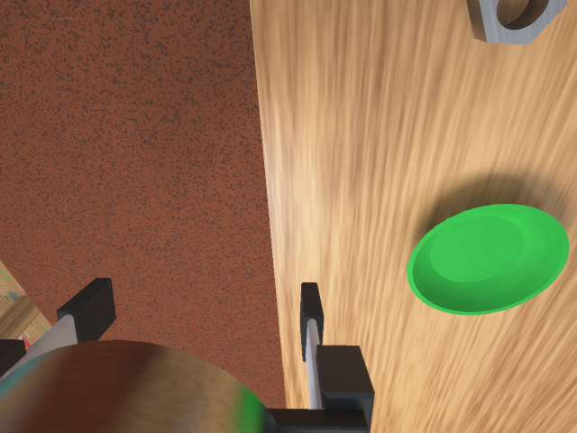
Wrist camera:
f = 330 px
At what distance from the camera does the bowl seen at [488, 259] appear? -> Approximately 7.6 inches.
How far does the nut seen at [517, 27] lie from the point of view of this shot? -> Approximately 4.8 inches.
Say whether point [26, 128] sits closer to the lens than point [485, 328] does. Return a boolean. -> True
